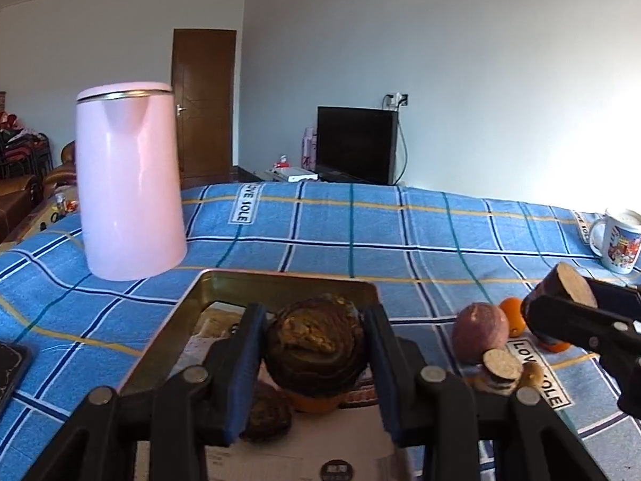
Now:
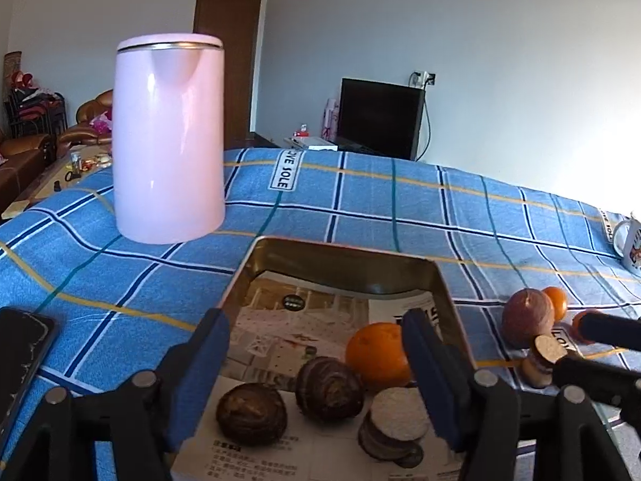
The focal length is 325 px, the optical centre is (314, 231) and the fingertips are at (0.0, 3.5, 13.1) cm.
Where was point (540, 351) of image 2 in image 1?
[489, 367]
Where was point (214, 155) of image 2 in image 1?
[171, 194]
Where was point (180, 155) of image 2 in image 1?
[138, 196]
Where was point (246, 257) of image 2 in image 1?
[188, 290]
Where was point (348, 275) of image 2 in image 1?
[290, 302]
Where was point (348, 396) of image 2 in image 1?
[273, 415]
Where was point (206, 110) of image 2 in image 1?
[159, 152]
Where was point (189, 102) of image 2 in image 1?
[142, 146]
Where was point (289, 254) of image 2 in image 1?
[233, 285]
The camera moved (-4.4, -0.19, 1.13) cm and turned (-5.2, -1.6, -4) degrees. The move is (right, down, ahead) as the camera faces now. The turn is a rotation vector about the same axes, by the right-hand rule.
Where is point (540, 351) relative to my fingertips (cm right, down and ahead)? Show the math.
In image 1: (489, 367)
Lens distortion: too large to triangulate
Depth by eye ≈ 18.1 cm
Right of the camera ≈ 16.4 cm
Down from the camera ≈ 8.7 cm
From the fingertips = (right, down, depth) - fingertips = (16.4, 8.7, 18.1) - (0.0, 3.5, 13.1) = (16.4, 5.2, 5.0) cm
Between the fingers? no
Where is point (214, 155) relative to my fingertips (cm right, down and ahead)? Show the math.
In image 1: (171, 194)
Lens distortion: too large to triangulate
Depth by eye ≈ 33.8 cm
Right of the camera ≈ -10.9 cm
Down from the camera ≈ -8.3 cm
From the fingertips = (right, down, depth) - fingertips = (-10.9, -8.3, 33.8) - (0.0, 3.5, 13.1) = (-10.9, -11.8, 20.7) cm
Between the fingers? no
